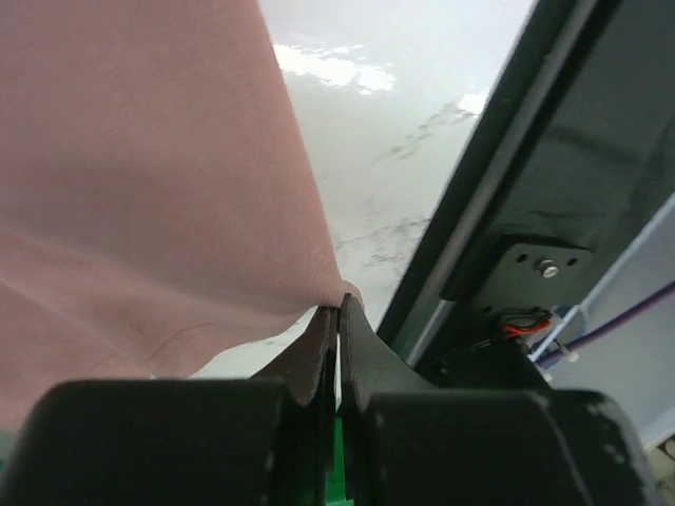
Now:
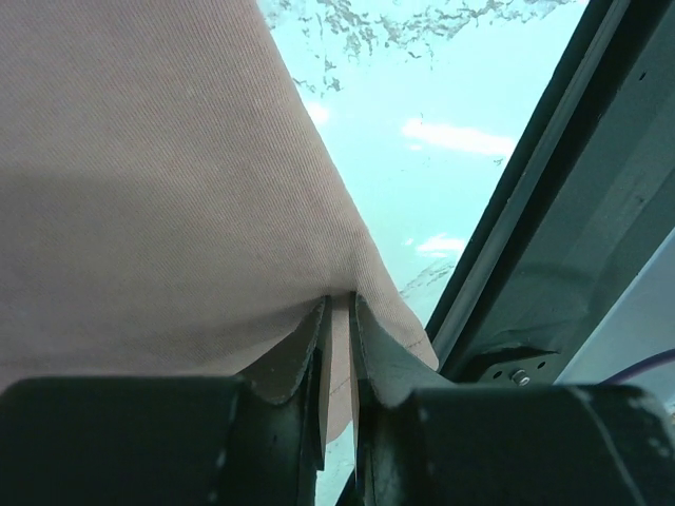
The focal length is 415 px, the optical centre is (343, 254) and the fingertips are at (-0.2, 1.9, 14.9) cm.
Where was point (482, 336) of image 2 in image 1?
[508, 212]
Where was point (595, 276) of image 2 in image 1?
[639, 157]
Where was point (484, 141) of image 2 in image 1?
out of view
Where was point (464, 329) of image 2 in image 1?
[490, 203]
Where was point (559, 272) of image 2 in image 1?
[596, 146]
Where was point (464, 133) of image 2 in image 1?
out of view
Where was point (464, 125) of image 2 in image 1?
out of view
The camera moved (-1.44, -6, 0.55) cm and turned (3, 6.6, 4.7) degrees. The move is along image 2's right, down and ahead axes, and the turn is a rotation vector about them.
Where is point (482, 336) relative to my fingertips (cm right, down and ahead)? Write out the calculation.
Same point in image 1: (508, 212)
Lens distortion: small
With the camera's turn undone = (508, 212) rotated by (-3, -6.6, -4.7) degrees = (451, 224)
Parallax in y = 224 - 336 = -112 px
Pixels from centre = 224 - 254 = -30 px
Depth = (focal length * move down - pixels from centre * move ahead) / parallax = (415 * (-6) - (-30) * 0.55) / (-112) = (-2490 - (-16.5)) / (-112) = -2473.5 / (-112) = 22.1 cm
Right of the camera = (x - centre x) * depth / focal length = (482 - 343) * 22.1 / 415 = 7.4 cm
Down from the camera = (y - centre y) * depth / focal length = (336 - 254) * 22.1 / 415 = 4.4 cm
From the fingertips = (right, down, depth) - fingertips = (7.4, 4.4, 22.1) - (-0.2, 1.9, 14.9) = (7.6, 2.5, 7.2) cm
Between the fingers? no
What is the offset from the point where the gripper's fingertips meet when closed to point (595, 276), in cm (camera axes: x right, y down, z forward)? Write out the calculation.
Same point in image 1: (639, 157)
Lens distortion: small
With the camera's turn undone = (639, 157) rotated by (-3, -6.6, -4.7) degrees = (562, 165)
Parallax in y = 165 - 276 = -111 px
Pixels from centre = 165 - 254 = -89 px
Depth = (focal length * move down - pixels from centre * move ahead) / parallax = (415 * (-6) - (-89) * 0.55) / (-111) = (-2490 - (-48.95)) / (-111) = -2441.05 / (-111) = 22.0 cm
Right of the camera = (x - centre x) * depth / focal length = (595 - 343) * 22.0 / 415 = 13.4 cm
Down from the camera = (y - centre y) * depth / focal length = (276 - 254) * 22.0 / 415 = 1.2 cm
From the fingertips = (right, down, depth) - fingertips = (13.4, 1.2, 22.0) - (-0.2, 1.9, 14.9) = (13.6, -0.7, 7.1) cm
Between the fingers? no
